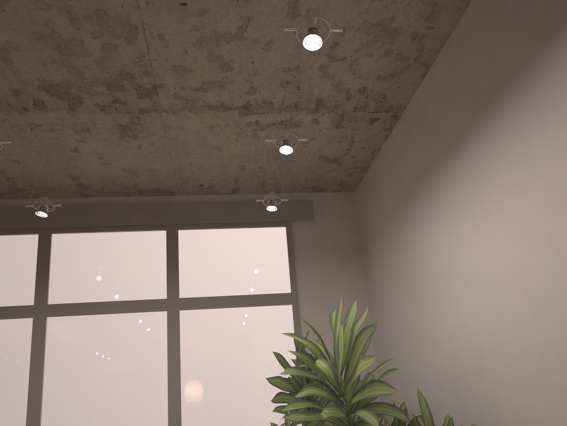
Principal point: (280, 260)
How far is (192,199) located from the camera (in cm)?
423

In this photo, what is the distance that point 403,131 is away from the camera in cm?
323

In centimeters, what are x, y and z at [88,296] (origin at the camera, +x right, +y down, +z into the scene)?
(-153, 29, 390)

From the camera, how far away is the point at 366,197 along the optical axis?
4.08 m

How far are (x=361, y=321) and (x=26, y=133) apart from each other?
2438 millimetres

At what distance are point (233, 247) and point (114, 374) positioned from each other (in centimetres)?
138

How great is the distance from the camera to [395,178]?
3.42 m

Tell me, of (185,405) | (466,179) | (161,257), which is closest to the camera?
(466,179)

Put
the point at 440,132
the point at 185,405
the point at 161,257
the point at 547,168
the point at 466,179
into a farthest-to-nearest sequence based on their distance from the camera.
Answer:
the point at 161,257 → the point at 185,405 → the point at 440,132 → the point at 466,179 → the point at 547,168

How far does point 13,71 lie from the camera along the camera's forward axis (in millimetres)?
2579

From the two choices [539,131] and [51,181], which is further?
[51,181]

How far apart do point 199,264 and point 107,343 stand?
0.95m

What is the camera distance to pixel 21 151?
3346mm

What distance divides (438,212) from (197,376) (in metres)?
2.21

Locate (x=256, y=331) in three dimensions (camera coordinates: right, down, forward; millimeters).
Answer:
(-190, 574, 3966)

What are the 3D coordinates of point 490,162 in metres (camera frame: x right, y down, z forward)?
(0.96, -0.45, 2.23)

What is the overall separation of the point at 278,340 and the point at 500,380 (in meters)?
2.02

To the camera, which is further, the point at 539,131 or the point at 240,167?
the point at 240,167

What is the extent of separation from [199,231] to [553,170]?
9.48 feet

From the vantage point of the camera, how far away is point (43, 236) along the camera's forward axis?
3987 millimetres

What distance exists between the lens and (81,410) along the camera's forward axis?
3.65 meters

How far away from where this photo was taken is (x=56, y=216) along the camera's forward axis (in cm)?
401

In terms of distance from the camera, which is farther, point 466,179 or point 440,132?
point 440,132
